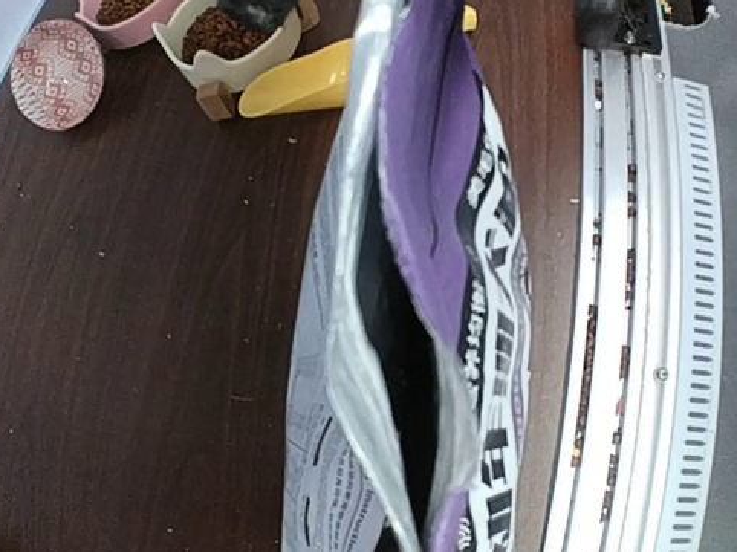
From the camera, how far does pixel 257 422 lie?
1.241 feet

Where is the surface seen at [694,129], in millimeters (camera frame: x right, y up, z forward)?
(292, 135, 387)

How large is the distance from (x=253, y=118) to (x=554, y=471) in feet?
1.280

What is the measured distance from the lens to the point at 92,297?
42.9cm

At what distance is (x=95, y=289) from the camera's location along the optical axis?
0.430 metres

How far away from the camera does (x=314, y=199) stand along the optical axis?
41.9 cm

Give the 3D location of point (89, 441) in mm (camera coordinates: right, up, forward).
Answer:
(-248, -143, 394)

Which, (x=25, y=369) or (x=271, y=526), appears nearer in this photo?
(x=271, y=526)

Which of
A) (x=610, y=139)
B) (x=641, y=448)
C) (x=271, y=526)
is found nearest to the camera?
(x=641, y=448)

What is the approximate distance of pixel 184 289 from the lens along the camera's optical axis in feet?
1.364

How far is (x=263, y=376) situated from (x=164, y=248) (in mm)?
147

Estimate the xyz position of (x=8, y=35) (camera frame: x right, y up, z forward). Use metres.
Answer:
(-0.513, 0.334, 0.553)

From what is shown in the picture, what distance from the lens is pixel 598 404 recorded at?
0.346 meters

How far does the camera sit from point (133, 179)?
1.490 ft

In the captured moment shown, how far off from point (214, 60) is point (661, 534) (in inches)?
20.48

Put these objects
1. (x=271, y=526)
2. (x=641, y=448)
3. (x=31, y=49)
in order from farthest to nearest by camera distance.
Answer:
(x=31, y=49), (x=271, y=526), (x=641, y=448)

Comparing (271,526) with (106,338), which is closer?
(271,526)

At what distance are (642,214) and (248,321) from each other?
330 millimetres

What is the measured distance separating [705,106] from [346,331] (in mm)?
483

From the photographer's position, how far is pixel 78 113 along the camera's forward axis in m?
0.474

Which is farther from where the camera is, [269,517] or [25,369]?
[25,369]

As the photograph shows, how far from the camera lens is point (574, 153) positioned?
1.308 feet

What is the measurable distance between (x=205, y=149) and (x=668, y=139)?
1.368 feet
